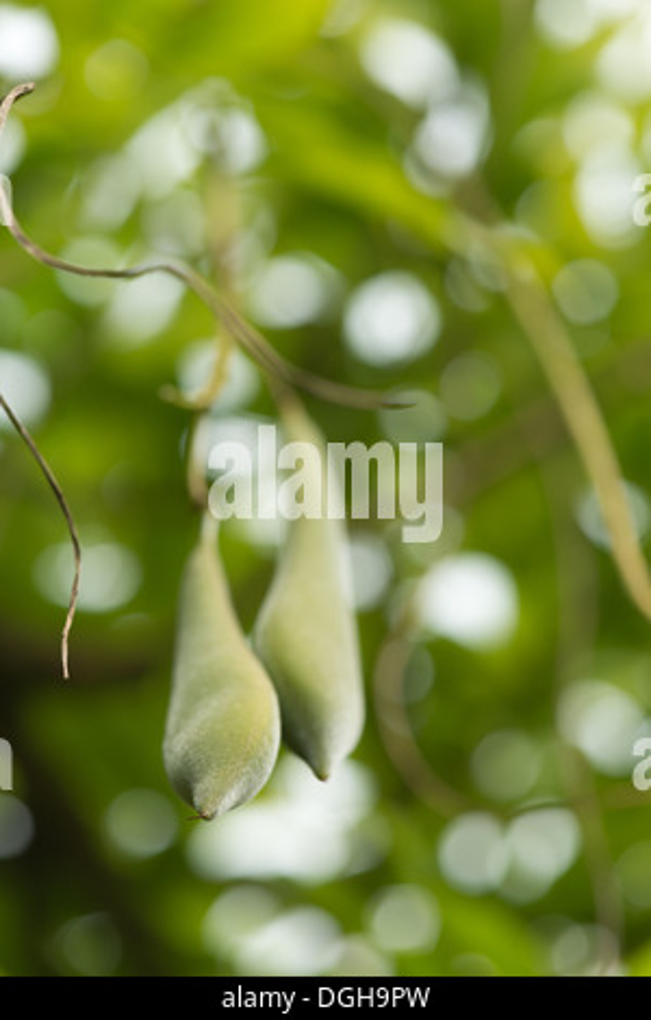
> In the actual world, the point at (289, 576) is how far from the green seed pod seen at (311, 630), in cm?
2.9 cm.
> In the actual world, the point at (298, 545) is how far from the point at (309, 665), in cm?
5.5 cm.
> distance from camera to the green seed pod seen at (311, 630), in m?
0.604 m.
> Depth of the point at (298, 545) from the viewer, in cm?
63.8 cm.
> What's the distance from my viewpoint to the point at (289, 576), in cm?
62.8 cm.
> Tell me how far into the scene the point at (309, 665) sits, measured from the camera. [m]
0.593 m.
